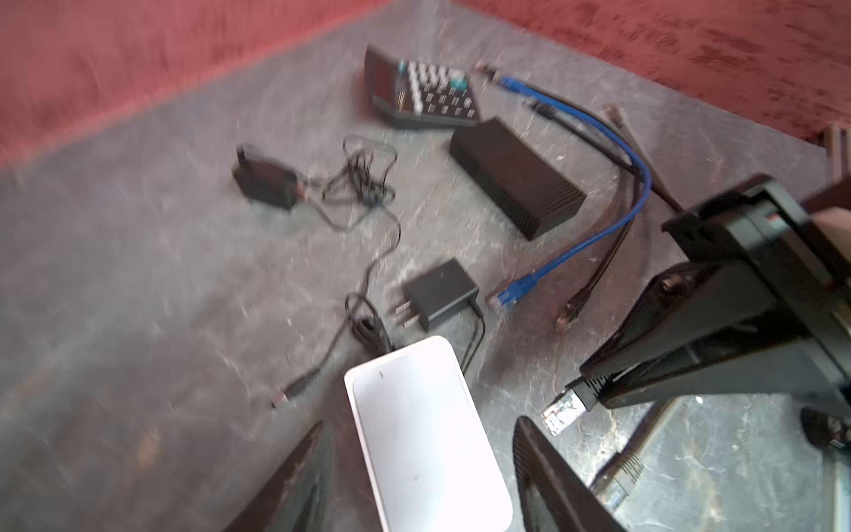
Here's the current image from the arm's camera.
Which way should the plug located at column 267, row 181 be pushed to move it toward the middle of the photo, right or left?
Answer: Right
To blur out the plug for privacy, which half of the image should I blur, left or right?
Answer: Left
